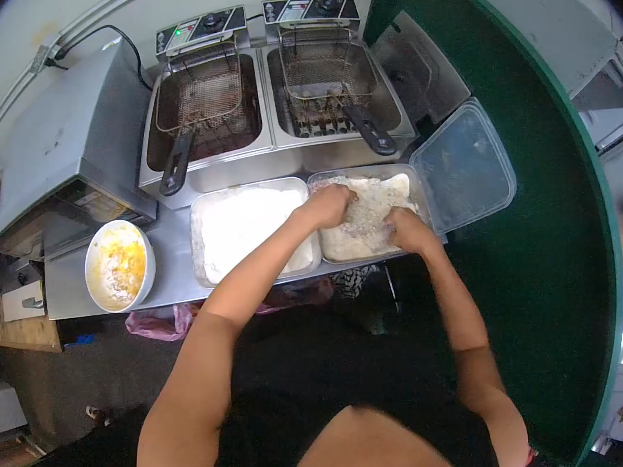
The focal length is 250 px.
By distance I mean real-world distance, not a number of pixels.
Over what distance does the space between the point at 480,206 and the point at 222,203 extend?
1.701 ft

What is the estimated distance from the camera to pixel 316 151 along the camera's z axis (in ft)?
1.773

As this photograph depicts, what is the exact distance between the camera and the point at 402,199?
54.0 centimetres

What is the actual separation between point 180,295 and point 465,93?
0.722m

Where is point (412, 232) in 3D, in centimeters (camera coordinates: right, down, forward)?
(16.3, -0.3, 38.5)

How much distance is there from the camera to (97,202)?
34.4 centimetres

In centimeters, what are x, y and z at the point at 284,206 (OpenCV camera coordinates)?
(-5.7, -5.6, 52.7)

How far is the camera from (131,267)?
0.475 meters

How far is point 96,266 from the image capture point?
43.8cm

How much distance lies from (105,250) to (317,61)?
0.698m

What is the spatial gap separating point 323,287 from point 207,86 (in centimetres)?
62.0

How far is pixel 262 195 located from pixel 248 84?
0.284 meters

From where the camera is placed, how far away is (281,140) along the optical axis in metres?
0.410

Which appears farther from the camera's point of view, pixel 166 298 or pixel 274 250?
pixel 166 298

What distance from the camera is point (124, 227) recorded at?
0.470m

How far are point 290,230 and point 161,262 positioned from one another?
1.106 feet

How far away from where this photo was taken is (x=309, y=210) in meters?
0.385

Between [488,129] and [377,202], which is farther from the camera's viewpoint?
[377,202]

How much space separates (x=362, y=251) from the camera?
19.74 inches

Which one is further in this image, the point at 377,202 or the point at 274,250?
the point at 377,202

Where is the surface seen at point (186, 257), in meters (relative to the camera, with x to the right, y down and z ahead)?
(-0.281, 0.052, 0.514)
